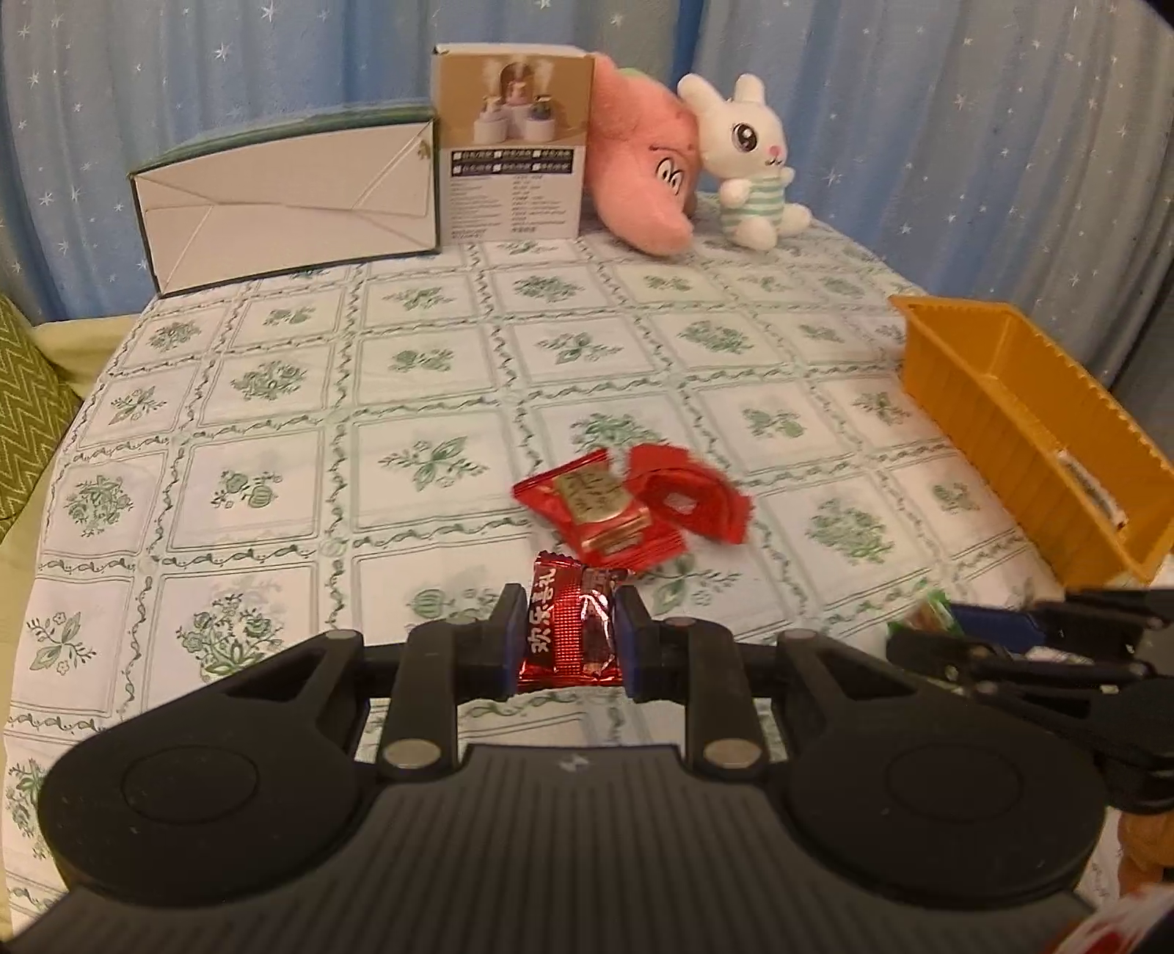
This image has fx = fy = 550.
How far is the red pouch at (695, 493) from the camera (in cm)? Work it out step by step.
True size ≈ 6.3 cm
Endpoints: (628, 469), (749, 513)
Apparent size = √((749 − 628)² + (513 − 469)²) = 129 px
Depth = focal length × true size / apparent size = 550 × 6.3 / 129 = 26.9 cm
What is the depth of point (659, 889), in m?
0.04
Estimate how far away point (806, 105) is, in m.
0.63
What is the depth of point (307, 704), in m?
0.07
